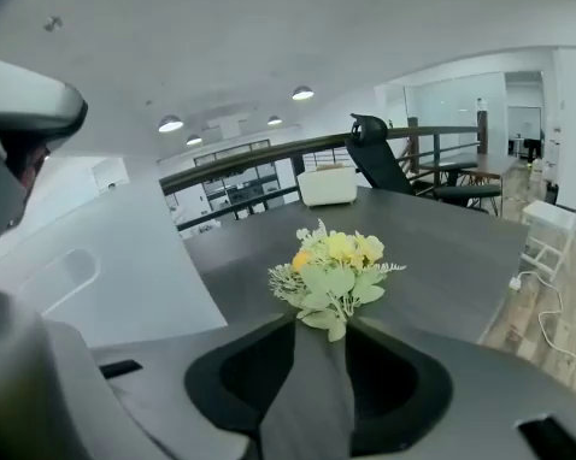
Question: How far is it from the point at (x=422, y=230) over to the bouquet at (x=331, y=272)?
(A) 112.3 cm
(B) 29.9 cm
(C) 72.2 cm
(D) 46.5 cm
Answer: (B)

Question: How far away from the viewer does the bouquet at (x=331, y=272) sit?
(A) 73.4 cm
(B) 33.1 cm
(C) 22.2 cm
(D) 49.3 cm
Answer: (C)

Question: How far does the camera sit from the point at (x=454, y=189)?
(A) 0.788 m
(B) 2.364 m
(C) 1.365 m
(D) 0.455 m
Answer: (D)

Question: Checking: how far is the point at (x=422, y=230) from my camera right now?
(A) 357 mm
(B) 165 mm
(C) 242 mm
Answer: (A)

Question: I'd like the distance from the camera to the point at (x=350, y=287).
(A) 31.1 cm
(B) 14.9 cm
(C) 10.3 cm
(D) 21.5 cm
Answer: (D)

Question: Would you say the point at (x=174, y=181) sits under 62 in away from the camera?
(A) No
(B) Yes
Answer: (B)

